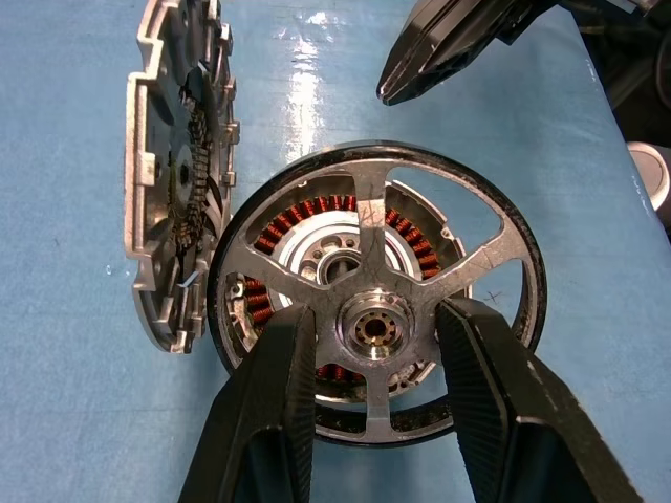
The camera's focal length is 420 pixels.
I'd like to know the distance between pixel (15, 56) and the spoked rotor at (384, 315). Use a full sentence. Measured point to point, pixel (15, 56) and the spoked rotor at (384, 315) are 23.2 centimetres apart.
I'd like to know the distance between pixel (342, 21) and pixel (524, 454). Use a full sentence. Measured point to point, pixel (342, 21) and pixel (524, 454) are 25.4 centimetres apart.
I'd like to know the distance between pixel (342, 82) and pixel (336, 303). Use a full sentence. Measured point to point, pixel (342, 82) and pixel (336, 303) are 16.8 centimetres apart.
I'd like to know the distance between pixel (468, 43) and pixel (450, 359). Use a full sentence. Measured point to point, pixel (468, 43) and pixel (450, 359) are 12.8 centimetres apart.
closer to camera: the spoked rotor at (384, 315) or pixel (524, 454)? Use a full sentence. The spoked rotor at (384, 315) and pixel (524, 454) differ in depth, and the closer of them is pixel (524, 454).
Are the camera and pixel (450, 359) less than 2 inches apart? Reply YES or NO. NO.
